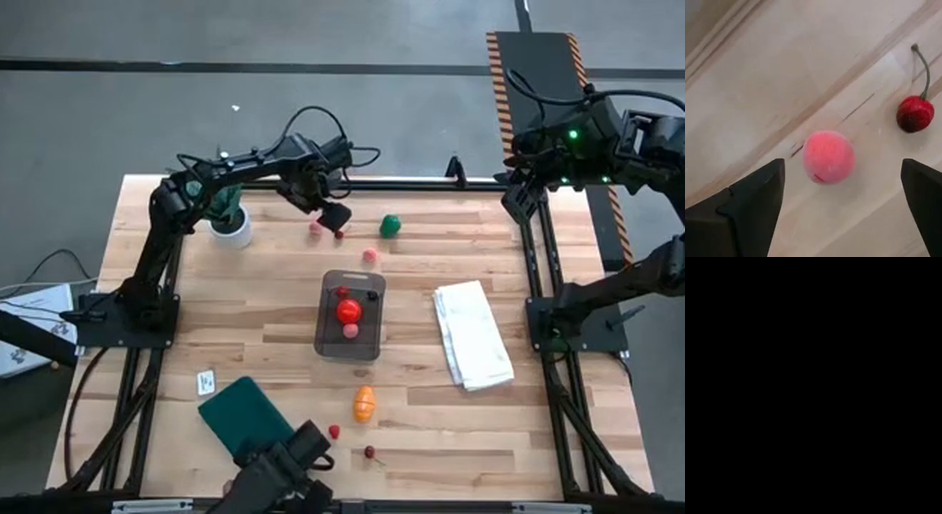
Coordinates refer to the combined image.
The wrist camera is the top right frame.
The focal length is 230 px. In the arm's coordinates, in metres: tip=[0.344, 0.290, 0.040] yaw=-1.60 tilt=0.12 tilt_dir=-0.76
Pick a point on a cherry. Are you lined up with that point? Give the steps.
Cherry: pixel (915, 113)
Spot straight below the gripper: (842, 154)
Offset right in the image ≈ 0.046 m
Offset up in the image ≈ 0.020 m
Image right, in the arm's axes = (cos(yaw), sin(yaw)) = (cos(-1.60), sin(-1.60)) = (-0.029, -1.000)
Image up, in the arm's axes = (-sin(yaw), cos(yaw)) = (1.000, -0.029)
Move = offset right × image right + offset up × image up = 0.046 × (-0.029, -1.000) + 0.020 × (1.000, -0.029) = (0.019, -0.047) m
Goal = tip + move = (0.344, 0.290) + (0.019, -0.047) = (0.363, 0.243) m
Length of the move = √(0.019² + (-0.047)²) = 0.051 m
Lined up (within 0.02 m)? 0.051 ≥ 0.02, so no
